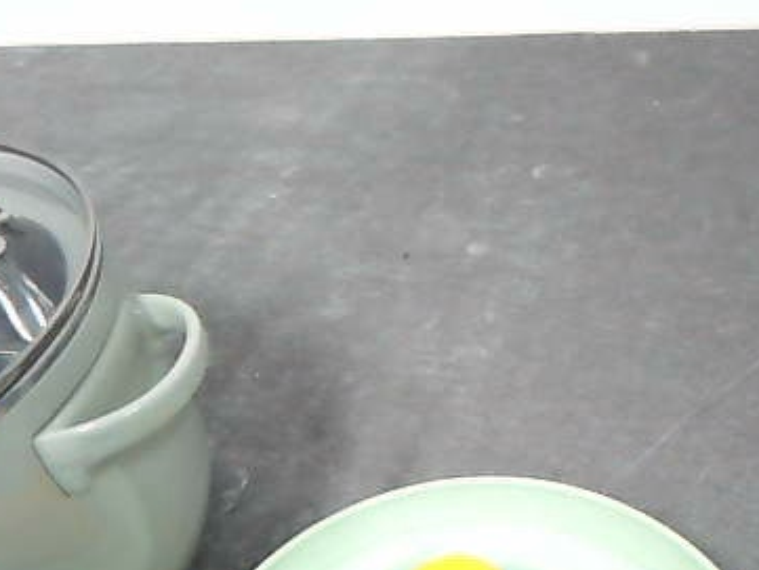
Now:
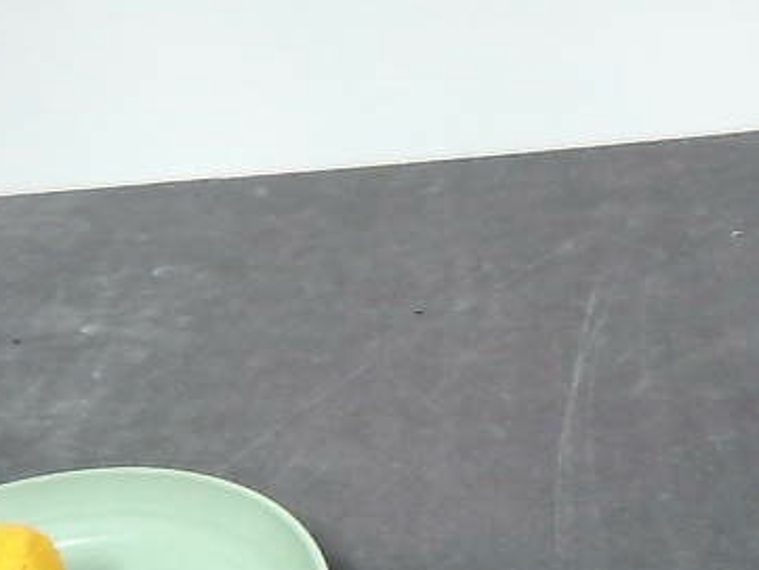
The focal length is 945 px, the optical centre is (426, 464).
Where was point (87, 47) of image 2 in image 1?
out of view
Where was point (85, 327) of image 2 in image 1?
[471, 245]
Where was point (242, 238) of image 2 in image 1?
[626, 133]
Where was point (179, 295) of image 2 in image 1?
[564, 212]
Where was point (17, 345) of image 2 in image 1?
[407, 261]
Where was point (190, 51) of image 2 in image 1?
out of view
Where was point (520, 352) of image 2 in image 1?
out of view
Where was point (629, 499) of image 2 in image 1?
out of view
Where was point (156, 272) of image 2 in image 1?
[536, 173]
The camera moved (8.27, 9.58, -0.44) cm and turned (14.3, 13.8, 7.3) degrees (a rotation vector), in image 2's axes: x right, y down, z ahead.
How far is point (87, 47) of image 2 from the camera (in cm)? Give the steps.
Same point in image 1: out of view, so can't triangulate
Estimated depth: about 72.1 cm
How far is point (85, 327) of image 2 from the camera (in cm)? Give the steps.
Same point in image 1: (471, 245)
Lens distortion: small
Without the rotation = (471, 245) rotated by (-14.3, -13.8, -7.3) degrees = (229, 494)
Parallax in y = 494 - 327 = 167 px
Pixels from centre = 494 - 464 = 30 px
Depth = (focal length * move down - pixels from centre * move ahead) / parallax = (945 * 9.58 - 30 * (-0.44)) / 167 = (9053.1 - (-13.2)) / 167 = 9066.3 / 167 = 54.3 cm
